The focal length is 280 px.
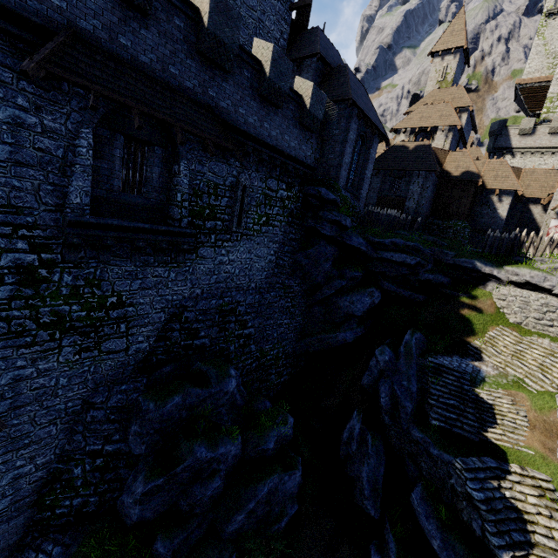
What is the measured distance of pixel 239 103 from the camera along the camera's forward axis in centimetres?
1113

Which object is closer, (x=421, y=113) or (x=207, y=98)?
(x=207, y=98)

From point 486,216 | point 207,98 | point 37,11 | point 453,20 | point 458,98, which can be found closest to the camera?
point 37,11

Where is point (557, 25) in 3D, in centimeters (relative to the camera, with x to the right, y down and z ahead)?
(3975, -3614, 3981)

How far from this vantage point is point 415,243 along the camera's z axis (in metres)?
20.1

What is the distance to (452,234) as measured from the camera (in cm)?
2622

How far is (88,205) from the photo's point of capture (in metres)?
8.36

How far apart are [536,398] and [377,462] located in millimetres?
8754

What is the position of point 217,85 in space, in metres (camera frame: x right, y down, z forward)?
(-2.26, -7.09, 10.24)

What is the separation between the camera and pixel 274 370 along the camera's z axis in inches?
674

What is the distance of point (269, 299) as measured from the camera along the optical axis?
53.2ft

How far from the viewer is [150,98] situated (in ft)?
26.9

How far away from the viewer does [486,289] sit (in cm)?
2094

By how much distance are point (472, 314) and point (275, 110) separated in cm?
1916

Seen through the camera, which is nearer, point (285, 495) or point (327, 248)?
point (285, 495)

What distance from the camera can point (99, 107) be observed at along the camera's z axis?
26.3 ft

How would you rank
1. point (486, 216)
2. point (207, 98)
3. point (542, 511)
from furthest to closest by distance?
1. point (486, 216)
2. point (542, 511)
3. point (207, 98)

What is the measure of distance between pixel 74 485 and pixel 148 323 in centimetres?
607

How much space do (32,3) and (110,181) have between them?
416cm

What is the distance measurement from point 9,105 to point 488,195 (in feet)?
113

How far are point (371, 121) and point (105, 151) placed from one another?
17.3 metres

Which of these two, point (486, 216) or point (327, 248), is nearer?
point (327, 248)

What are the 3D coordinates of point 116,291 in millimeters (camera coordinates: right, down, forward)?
(-5714, 444, 9805)
